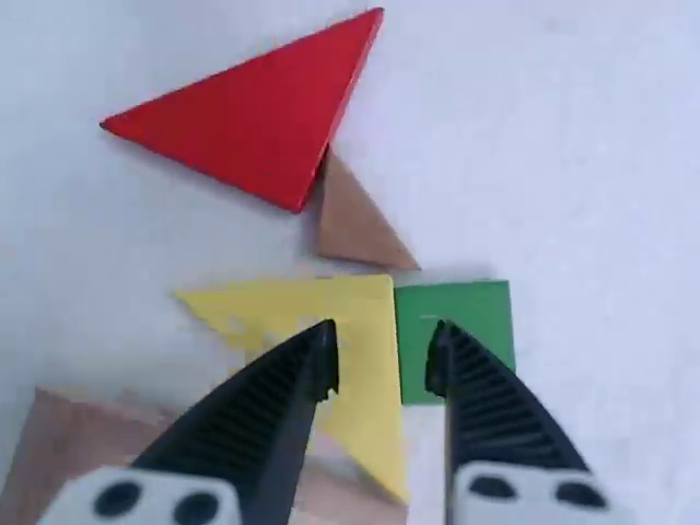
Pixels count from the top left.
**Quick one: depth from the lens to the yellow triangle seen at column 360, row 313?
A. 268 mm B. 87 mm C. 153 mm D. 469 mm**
C

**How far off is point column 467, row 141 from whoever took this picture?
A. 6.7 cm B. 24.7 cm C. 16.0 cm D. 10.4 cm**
C

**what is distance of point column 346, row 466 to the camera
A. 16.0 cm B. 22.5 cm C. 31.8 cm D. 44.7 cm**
A

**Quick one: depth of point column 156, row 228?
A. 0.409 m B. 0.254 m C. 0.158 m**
C

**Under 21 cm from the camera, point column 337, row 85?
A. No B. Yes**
B

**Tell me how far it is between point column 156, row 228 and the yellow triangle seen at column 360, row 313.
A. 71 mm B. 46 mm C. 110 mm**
A

